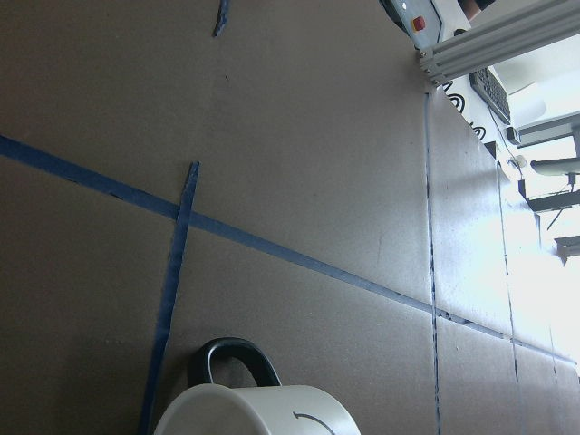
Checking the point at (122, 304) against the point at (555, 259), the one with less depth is the point at (122, 304).
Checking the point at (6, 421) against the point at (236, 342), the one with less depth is the point at (6, 421).
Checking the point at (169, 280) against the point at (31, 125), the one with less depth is the point at (31, 125).
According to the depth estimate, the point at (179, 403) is 0.226 m from the camera.
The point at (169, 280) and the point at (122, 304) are 0.033 m apart.
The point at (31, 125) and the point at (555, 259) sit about 1.511 m from each other.
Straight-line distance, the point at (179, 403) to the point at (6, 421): 0.079 m.
